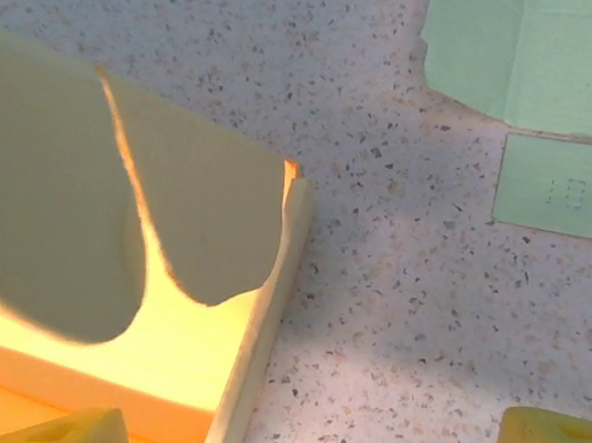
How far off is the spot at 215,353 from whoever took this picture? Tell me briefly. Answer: Along the camera's viewing axis, the spot at 215,353 is 19.6 centimeters out.
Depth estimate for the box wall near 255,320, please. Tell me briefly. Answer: The box wall near 255,320 appears at a camera distance of 16.0 centimeters.
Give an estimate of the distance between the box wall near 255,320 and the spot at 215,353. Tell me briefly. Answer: The 3D distance between the box wall near 255,320 and the spot at 215,353 comes to 4.4 centimeters.
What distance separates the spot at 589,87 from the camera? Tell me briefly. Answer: Looking through the camera, the spot at 589,87 is about 19.9 centimeters away.
